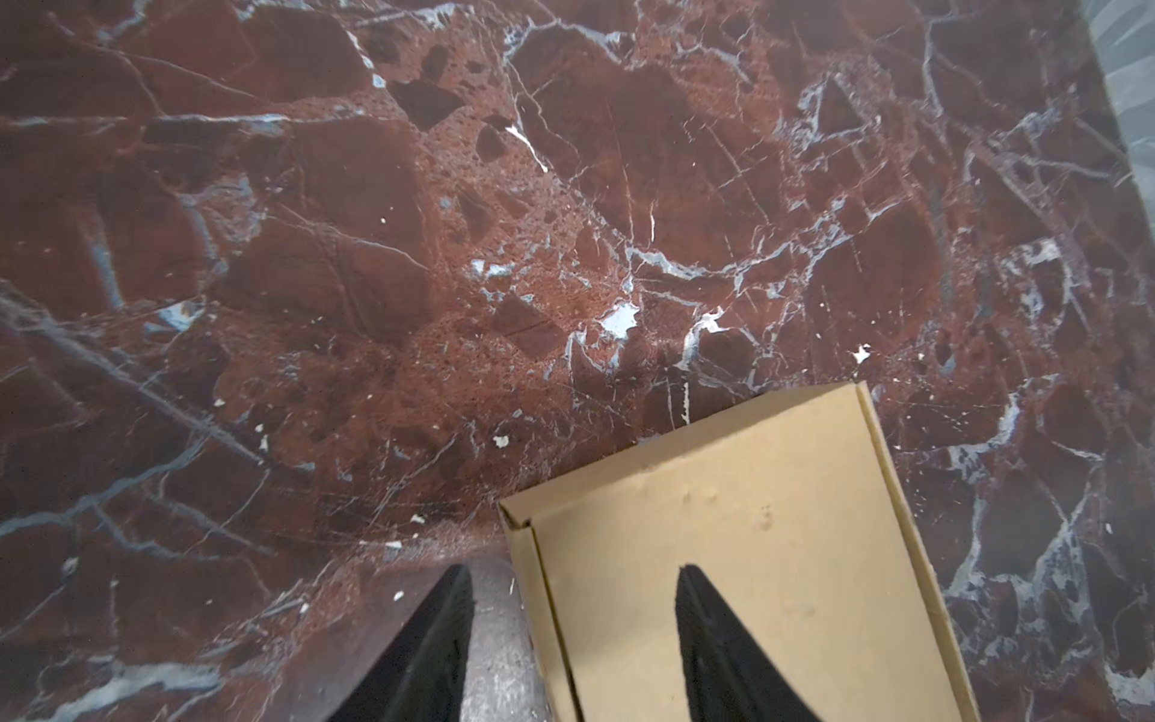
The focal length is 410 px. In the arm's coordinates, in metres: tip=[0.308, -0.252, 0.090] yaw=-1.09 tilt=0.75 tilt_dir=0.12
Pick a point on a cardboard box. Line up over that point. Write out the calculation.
Cardboard box: pixel (764, 494)
Where the gripper would land: (549, 562)
Offset right in the image ≈ 0.080 m
Offset up in the image ≈ 0.016 m
Image right, in the arm's axes = (cos(yaw), sin(yaw)) = (cos(-1.09), sin(-1.09)) = (0.462, -0.887)
Image up, in the arm's axes = (-sin(yaw), cos(yaw)) = (0.887, 0.462)
Move = offset right × image right + offset up × image up = 0.080 × (0.462, -0.887) + 0.016 × (0.887, 0.462) = (0.051, -0.064) m
Target = tip + move = (0.308, -0.252) + (0.051, -0.064) = (0.359, -0.316) m
Length of the move = √(0.051² + (-0.064)²) = 0.082 m
Lined up before the move (within 0.02 m)? 0.082 ≥ 0.02, so no
